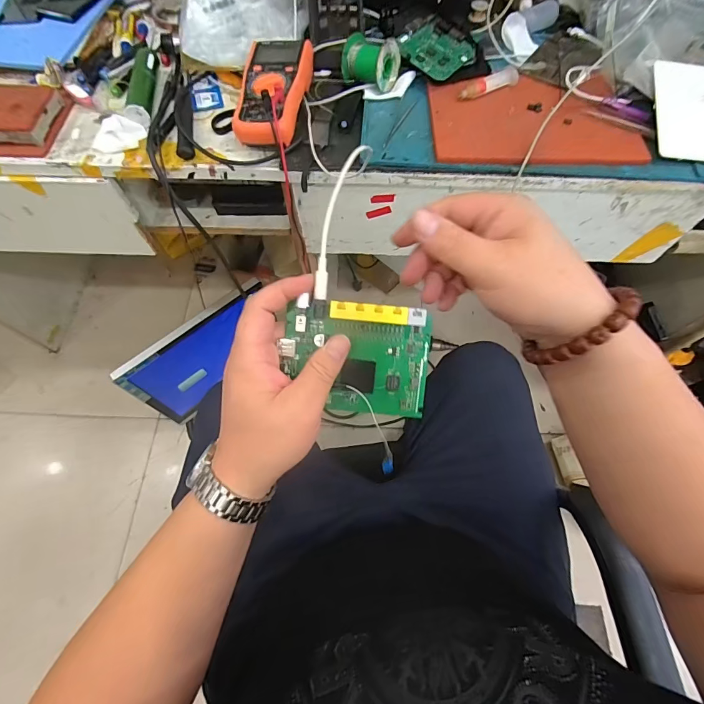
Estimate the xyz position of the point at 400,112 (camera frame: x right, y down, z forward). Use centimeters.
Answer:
(7.2, -35.5, 56.4)

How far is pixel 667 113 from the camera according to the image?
1.709 ft

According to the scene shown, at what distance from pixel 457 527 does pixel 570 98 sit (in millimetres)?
622

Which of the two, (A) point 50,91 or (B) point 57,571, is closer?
(A) point 50,91

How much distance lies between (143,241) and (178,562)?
572 millimetres

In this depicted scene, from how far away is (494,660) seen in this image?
22.0 centimetres

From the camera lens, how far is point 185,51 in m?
0.58

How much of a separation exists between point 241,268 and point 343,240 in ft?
2.39

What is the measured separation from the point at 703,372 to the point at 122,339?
1.85 meters

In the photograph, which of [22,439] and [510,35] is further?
[22,439]

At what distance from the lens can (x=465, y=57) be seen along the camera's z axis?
57.8 centimetres

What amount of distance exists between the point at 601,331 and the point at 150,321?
1.44 m

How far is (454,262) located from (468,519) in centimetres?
35.8

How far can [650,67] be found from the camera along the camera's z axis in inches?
20.89

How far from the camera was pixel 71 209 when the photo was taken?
0.61 metres

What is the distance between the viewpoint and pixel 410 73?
579 mm

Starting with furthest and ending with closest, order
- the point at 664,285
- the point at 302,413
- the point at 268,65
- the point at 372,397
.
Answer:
the point at 664,285 > the point at 268,65 > the point at 372,397 > the point at 302,413

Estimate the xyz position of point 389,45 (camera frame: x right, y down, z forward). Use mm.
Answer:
(52, -426, 529)

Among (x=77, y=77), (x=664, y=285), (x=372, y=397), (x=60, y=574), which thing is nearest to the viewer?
(x=372, y=397)

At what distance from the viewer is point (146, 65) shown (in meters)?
0.58

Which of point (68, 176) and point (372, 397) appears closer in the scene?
point (372, 397)

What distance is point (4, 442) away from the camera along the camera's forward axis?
1.20 m

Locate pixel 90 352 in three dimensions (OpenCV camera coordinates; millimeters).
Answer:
(-888, 1, 1294)
